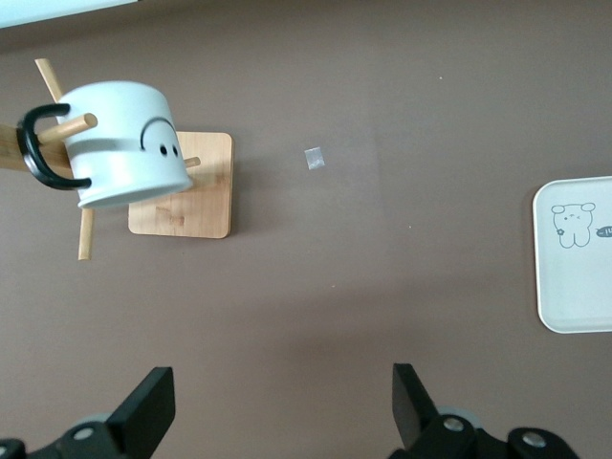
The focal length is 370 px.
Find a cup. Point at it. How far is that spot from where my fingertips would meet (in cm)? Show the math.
Where the fingertips would meet: at (285, 373), depth ~ 16.4 cm
Cup: at (126, 160), depth ~ 29.9 cm
Forward = object depth - fingertip depth = 29.9 - 16.4 = 13.5 cm
Right of the fingertips ~ -13.7 cm
Down from the fingertips ~ -12.2 cm
Total distance = sqrt(forward**2 + right**2 + down**2) = sqrt(13.5**2 + (-13.7)**2 + (-12.2)**2) = 22.8 cm
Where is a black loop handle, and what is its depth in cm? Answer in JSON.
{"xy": [41, 171], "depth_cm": 26.1}
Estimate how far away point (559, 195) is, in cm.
52.6
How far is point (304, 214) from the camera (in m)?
0.561
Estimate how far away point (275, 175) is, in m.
0.562
